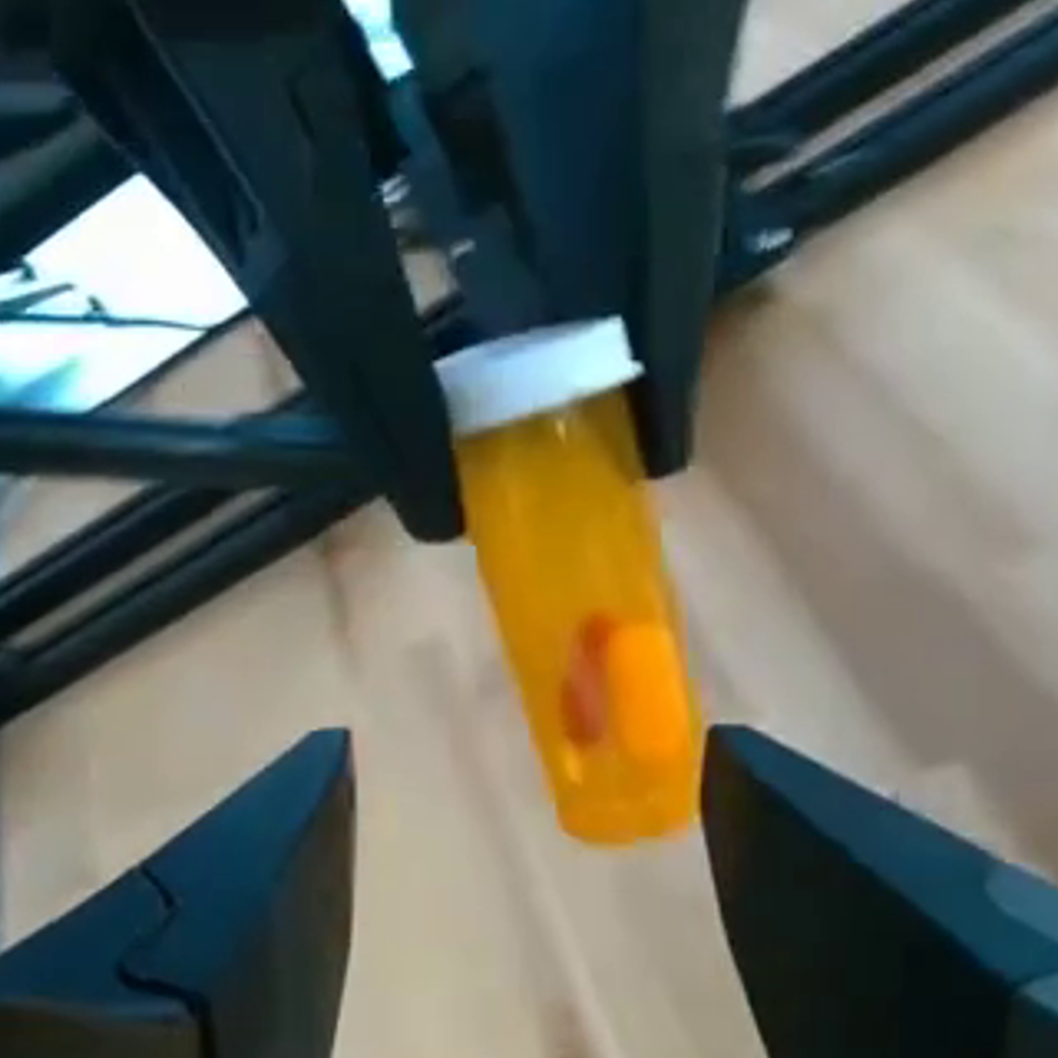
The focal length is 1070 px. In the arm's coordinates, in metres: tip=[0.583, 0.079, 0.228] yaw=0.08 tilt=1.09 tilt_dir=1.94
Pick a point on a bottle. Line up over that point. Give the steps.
Bottle: pixel (573, 619)
Spot straight below the gripper: (627, 849)
Offset right in the picture ~ 0.003 m
Offset up in the picture ~ 0.021 m
Picture right, in the arm's axes = (cos(yaw), sin(yaw)) = (cos(0.08), sin(0.08)) = (0.997, 0.080)
Picture up, in the arm's axes = (-sin(yaw), cos(yaw)) = (-0.080, 0.997)
Move = offset right * picture right + offset up * picture up = 0.003 * (0.997, 0.080) + 0.021 * (-0.080, 0.997) = (0.001, 0.021) m
New position = tip + move = (0.583, 0.079) + (0.001, 0.021) = (0.584, 0.100) m
Length of the move = sqrt(0.001**2 + 0.021**2) = 0.021 m
Lined up before the move (within 0.02 m)? 0.021 >= 0.02, so no
